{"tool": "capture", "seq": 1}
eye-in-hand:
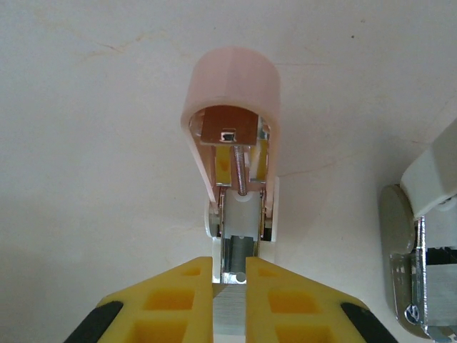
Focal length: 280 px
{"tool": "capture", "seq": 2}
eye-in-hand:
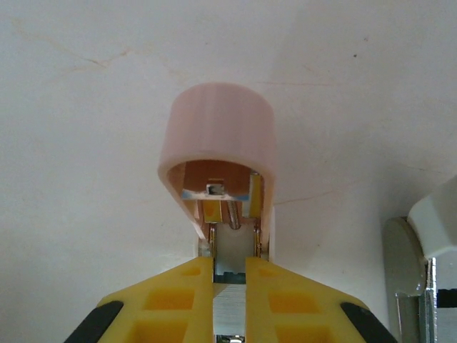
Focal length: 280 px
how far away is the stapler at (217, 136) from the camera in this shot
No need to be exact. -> 0.05 m
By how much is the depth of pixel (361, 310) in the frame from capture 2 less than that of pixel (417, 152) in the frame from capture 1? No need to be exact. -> 0.05 m
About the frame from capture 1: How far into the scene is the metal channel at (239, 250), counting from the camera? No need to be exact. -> 0.10 m
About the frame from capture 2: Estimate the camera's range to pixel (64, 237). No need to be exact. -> 0.13 m
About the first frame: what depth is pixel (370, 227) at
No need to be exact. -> 0.12 m
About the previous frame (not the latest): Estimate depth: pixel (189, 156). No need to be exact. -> 0.13 m
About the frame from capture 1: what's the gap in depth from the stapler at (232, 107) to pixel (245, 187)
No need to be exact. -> 0.04 m
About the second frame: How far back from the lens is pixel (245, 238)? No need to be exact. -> 0.09 m
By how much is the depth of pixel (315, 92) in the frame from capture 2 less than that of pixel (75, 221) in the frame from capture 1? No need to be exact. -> 0.03 m
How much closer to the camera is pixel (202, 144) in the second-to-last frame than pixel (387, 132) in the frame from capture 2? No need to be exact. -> 0.04 m
